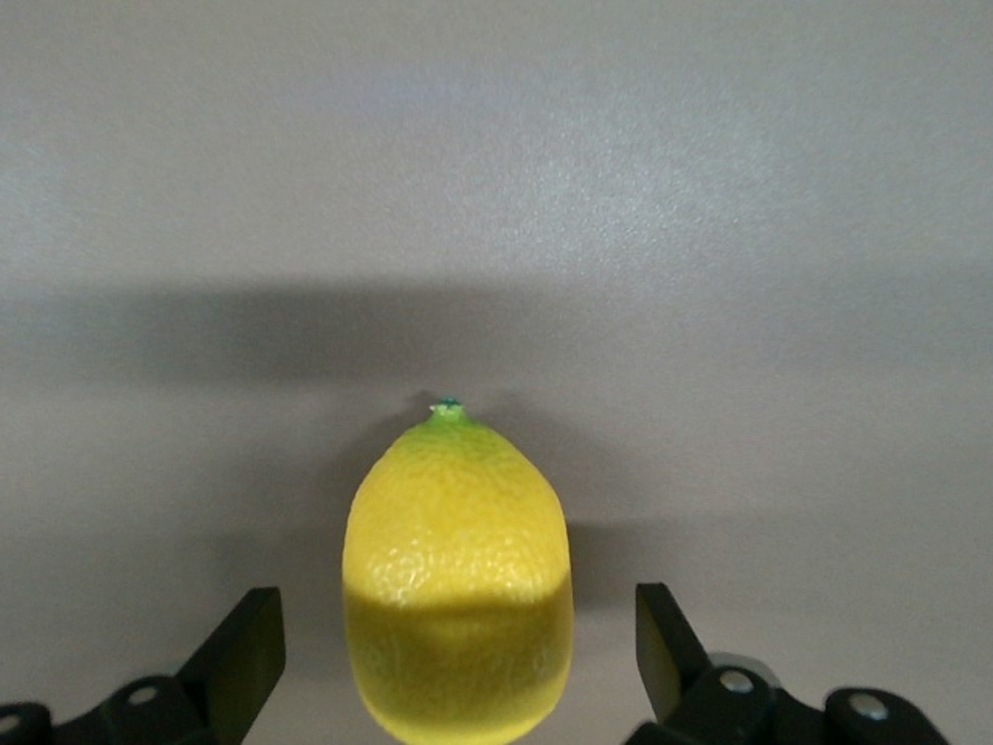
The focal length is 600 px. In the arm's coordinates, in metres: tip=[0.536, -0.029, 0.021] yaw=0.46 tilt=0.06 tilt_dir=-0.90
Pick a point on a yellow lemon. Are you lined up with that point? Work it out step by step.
Yellow lemon: at (456, 581)
Spot straight below the gripper: (460, 593)
Offset right in the picture ≈ 0.001 m
Offset up in the picture ≈ 0.022 m
Picture right, in the arm's axes = (cos(yaw), sin(yaw)) = (cos(0.46), sin(0.46)) = (0.896, 0.444)
Picture up, in the arm's axes = (-sin(yaw), cos(yaw)) = (-0.444, 0.896)
Move = offset right * picture right + offset up * picture up = 0.001 * (0.896, 0.444) + 0.022 * (-0.444, 0.896) = (-0.009, 0.020) m
Target = tip + move = (0.536, -0.029) + (-0.009, 0.020) = (0.527, -0.009) m
Distance to move = sqrt((-0.009)^2 + 0.020^2) = 0.022 m
Lined up (within 0.02 m)? 0.022 >= 0.02, so no
